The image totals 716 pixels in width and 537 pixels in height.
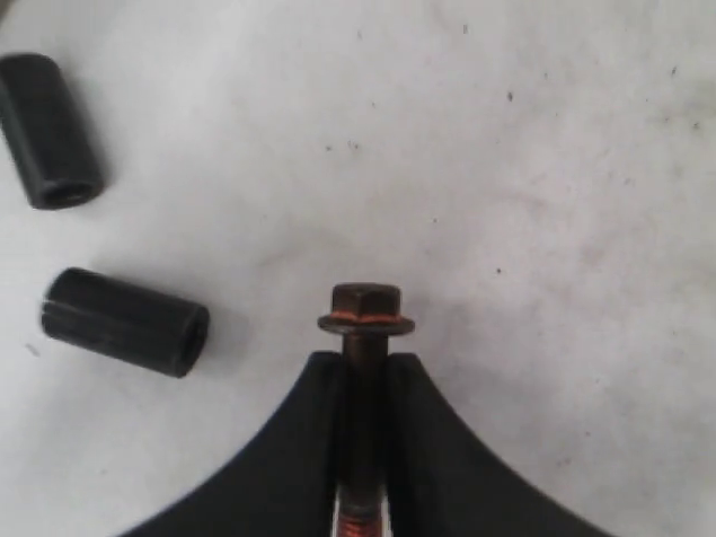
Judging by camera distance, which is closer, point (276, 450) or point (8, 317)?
point (276, 450)

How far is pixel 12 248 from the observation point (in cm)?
14.6

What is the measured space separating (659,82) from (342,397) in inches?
4.48

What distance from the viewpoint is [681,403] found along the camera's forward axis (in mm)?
139

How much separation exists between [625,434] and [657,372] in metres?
0.017

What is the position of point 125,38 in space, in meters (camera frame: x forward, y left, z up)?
(0.148, 0.062, 0.061)

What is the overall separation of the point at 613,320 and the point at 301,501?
0.103 m

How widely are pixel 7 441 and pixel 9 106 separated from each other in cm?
8.3

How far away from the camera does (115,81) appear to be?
147 mm

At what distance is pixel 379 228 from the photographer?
14.3 cm

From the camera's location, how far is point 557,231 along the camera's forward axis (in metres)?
0.142

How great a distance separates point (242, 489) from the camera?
0.226 feet

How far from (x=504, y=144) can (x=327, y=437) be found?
92 mm

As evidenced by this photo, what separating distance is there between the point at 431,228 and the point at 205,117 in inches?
2.61

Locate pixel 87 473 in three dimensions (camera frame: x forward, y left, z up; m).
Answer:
(0.143, 0.068, -0.051)

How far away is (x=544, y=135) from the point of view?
0.143m

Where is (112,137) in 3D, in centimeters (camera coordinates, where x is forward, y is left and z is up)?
(14.7, 6.5, 3.5)

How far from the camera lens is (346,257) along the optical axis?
5.64 inches

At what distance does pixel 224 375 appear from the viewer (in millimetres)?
143

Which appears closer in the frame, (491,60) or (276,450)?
(276,450)

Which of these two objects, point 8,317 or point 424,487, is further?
point 8,317
